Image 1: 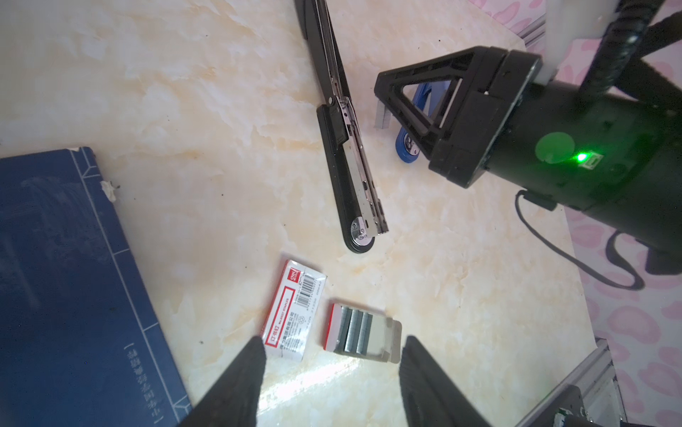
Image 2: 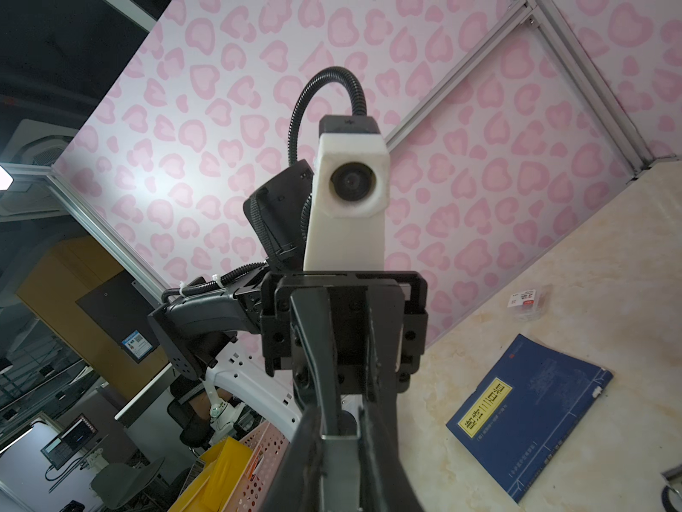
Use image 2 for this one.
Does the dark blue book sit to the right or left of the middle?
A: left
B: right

B

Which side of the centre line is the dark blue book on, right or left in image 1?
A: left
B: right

A

